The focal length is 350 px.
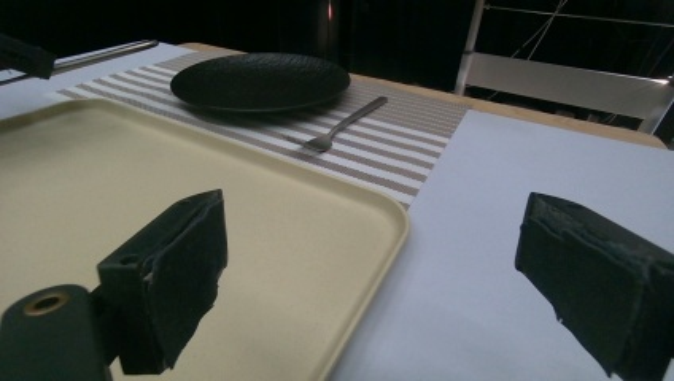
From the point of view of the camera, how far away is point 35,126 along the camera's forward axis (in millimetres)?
333

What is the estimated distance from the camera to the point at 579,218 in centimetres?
7.4

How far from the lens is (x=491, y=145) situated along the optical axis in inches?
13.43

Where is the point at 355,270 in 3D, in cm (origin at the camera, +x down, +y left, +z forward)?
(4.8, -1.1, 20.3)

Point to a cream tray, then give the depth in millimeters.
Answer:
[159,173], 276 millimeters

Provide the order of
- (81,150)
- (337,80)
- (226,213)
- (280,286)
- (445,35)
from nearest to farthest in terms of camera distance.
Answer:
(280,286)
(226,213)
(81,150)
(337,80)
(445,35)

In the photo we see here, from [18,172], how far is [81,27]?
84.6cm

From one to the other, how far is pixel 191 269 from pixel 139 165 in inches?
9.77

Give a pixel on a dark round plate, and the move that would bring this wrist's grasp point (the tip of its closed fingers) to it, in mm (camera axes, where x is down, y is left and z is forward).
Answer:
(259, 78), offset (-152, 108, 337)

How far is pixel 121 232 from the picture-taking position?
22.2cm

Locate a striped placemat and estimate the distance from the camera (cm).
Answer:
[398,150], 32.5 cm

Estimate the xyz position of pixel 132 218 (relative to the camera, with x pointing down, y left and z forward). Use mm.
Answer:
(19, 138, 233)

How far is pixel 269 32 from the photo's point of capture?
1518mm

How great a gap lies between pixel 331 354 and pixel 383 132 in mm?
245

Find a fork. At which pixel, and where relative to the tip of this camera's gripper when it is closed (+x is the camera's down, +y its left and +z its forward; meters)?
(345, 123), offset (-0.076, -0.001, 0.248)

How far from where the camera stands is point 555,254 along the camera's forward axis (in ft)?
0.252

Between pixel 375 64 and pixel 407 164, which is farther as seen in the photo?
pixel 375 64

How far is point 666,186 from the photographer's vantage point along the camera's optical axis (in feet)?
0.948

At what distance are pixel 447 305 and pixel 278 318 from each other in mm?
91

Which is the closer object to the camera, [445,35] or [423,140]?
[423,140]

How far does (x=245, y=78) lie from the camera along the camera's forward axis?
44.7 centimetres
